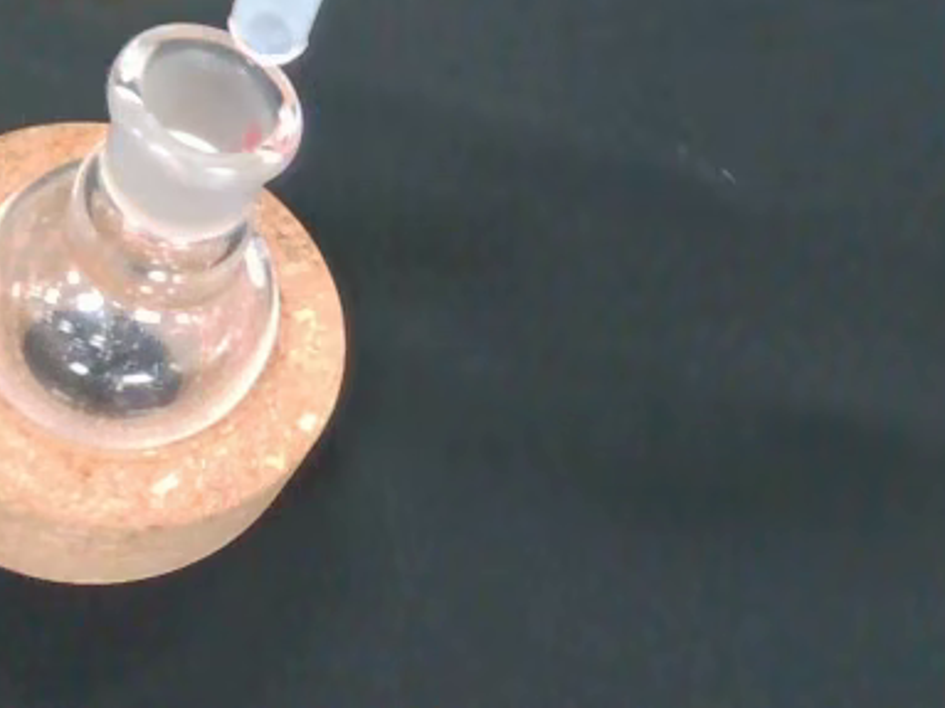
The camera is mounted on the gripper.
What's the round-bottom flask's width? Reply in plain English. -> The round-bottom flask is roughly 0.044 m across.
